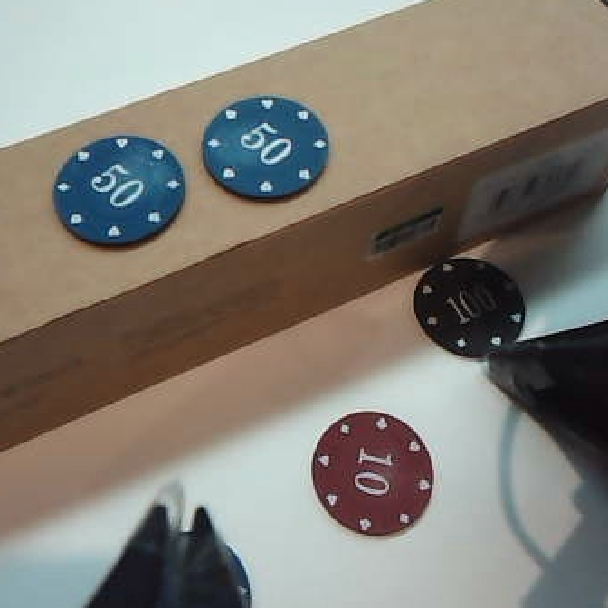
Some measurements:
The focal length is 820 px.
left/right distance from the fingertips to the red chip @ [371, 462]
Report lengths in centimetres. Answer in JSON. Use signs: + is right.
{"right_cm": 4.5}
